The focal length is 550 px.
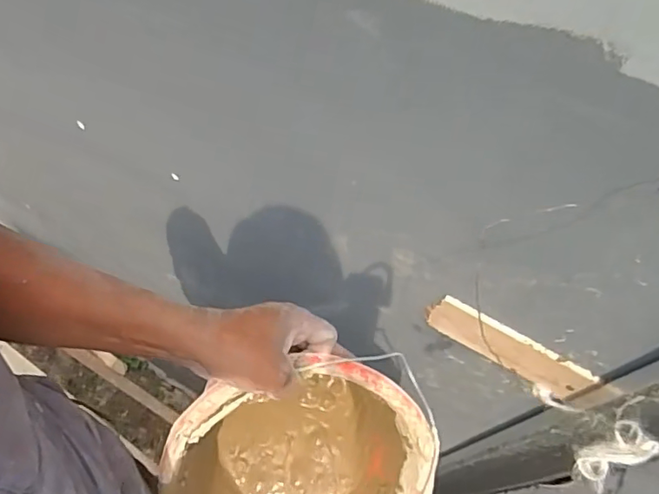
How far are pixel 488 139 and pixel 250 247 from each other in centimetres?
50.0

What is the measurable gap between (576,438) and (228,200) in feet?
1.709

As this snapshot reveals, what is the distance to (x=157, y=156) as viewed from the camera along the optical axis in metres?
0.753

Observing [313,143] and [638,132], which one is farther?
[313,143]

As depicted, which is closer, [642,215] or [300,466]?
[642,215]

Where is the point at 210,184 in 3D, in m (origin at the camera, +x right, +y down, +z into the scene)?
(-0.163, -0.085, 0.736)

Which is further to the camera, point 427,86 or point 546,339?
point 546,339

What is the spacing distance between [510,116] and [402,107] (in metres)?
0.089

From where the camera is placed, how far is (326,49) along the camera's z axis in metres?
0.470

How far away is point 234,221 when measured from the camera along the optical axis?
2.652 feet

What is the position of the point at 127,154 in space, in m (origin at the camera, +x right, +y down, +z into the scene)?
(-0.309, -0.142, 0.807)

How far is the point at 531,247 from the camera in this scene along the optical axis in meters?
0.517

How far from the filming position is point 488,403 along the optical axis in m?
0.813

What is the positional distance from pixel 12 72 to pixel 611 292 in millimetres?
831

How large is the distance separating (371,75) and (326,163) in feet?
0.417

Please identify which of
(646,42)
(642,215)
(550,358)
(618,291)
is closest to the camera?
(646,42)

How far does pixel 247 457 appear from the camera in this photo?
0.594 metres

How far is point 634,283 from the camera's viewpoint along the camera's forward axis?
0.488m

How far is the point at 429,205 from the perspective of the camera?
545mm

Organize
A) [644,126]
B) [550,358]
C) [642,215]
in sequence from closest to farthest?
1. [644,126]
2. [642,215]
3. [550,358]

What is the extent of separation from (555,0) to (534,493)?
718 mm

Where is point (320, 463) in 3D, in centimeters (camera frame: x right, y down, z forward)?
(-1.1, 23.2, 59.8)

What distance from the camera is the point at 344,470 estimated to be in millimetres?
595
